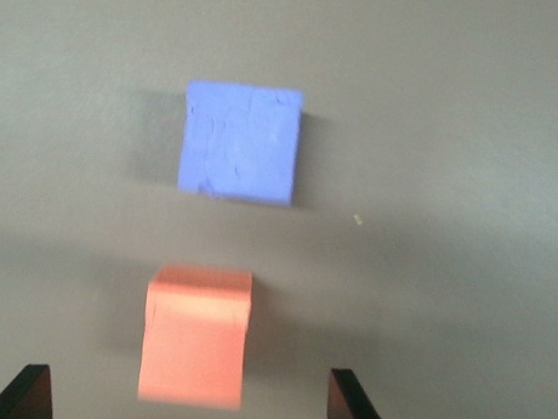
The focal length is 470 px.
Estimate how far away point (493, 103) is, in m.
0.296
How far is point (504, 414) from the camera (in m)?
0.315
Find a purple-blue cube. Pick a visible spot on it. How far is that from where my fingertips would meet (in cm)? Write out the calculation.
Where the fingertips would meet: pixel (190, 394), depth: about 16.4 cm
Purple-blue cube: pixel (238, 153), depth: about 25.0 cm
Forward = object depth - fingertip depth = 25.0 - 16.4 = 8.6 cm
Right of the fingertips: about 2.0 cm
Down from the fingertips: about -9.6 cm
Distance = sqrt(forward^2 + right^2 + down^2) = sqrt(8.6^2 + 2.0^2 + (-9.6)^2) = 13.0 cm
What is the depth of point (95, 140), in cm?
31.3
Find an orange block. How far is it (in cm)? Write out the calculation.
Pixel: (198, 307)
Opposite edges: (146, 330), (244, 340)
Size in the image = sqrt((244 - 146)^2 + (340 - 330)^2) = 99 px
True size: about 5.5 cm
Depth = focal length * true size / size in the image = 470 * 5.5 / 99 = 26.1 cm
